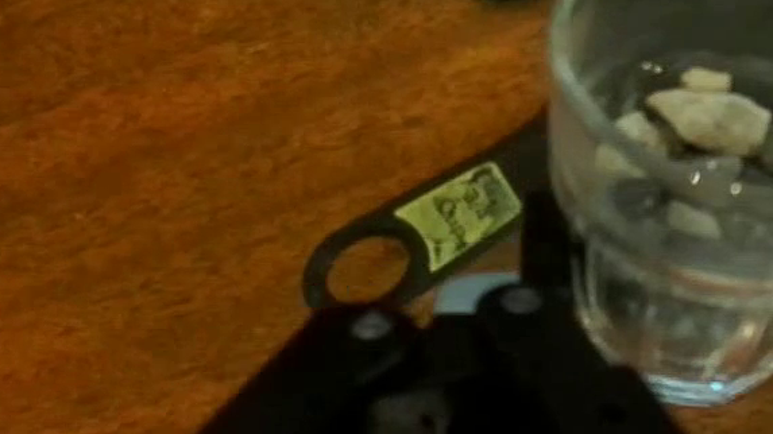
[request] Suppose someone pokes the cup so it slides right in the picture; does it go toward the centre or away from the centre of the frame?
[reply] away from the centre
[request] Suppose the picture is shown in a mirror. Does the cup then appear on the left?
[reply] yes
